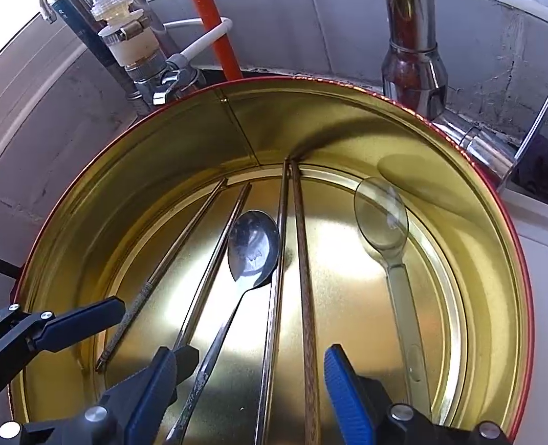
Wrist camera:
What distance is pixel <342, 40> from the camera at?
(A) 57.9 cm
(B) 15.3 cm
(C) 29.8 cm
(D) 112.5 cm
C
Report the depth value at pixel <94, 205>.
(A) 34.8 cm
(B) 60.2 cm
(C) 11.6 cm
(D) 20.1 cm
D
Distance from pixel <406, 74> to pixel <354, 190>?
(A) 8.8 cm
(B) 4.9 cm
A
the depth at pixel <184, 419>?
(A) 10.4 cm
(B) 25.6 cm
(C) 16.3 cm
C
Measure how much further back pixel <354, 190> is relative to pixel <406, 74>.
(A) 4.5 cm
(B) 8.2 cm
A
